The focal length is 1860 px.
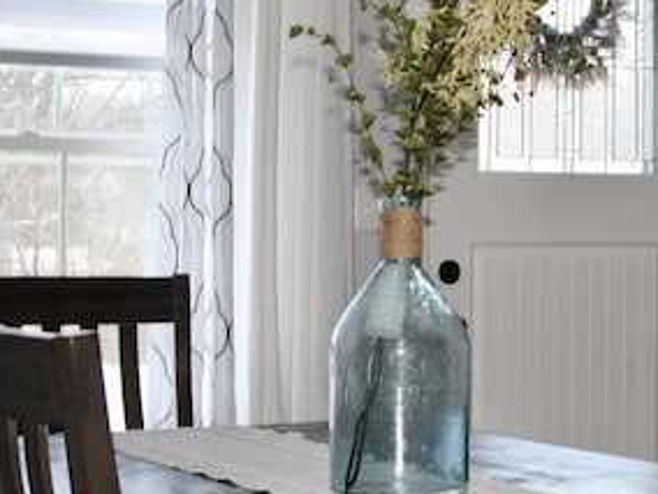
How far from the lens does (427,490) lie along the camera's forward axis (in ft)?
7.77

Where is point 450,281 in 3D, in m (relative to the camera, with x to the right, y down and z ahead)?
(0.32, 0.09, 4.89)

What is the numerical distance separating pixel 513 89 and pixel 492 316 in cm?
61

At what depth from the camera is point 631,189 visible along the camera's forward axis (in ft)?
16.9

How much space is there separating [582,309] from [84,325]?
6.83ft

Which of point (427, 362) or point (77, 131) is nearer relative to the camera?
point (427, 362)

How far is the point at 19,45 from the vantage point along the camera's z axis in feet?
14.3

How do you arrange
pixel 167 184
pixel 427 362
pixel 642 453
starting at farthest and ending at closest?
1. pixel 642 453
2. pixel 167 184
3. pixel 427 362

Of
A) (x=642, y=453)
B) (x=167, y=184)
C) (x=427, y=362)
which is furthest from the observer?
(x=642, y=453)

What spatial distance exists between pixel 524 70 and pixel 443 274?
2.44 m

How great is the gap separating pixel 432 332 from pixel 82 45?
7.58ft

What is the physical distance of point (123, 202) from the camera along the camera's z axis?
4.56 m

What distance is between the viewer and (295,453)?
2805 millimetres

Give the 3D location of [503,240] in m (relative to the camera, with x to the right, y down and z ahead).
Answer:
(0.47, -0.02, 4.97)

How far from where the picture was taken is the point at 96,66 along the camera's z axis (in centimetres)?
446

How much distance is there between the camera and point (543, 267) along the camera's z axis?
5029mm

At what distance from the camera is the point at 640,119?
17.1 ft

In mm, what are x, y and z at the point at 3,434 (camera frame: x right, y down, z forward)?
(-318, 183, 1827)

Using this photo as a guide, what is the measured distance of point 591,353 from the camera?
509cm

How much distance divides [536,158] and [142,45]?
1.18 metres

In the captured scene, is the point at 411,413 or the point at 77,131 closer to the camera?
the point at 411,413

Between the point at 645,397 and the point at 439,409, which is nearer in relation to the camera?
the point at 439,409

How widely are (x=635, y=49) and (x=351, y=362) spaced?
3.04 metres
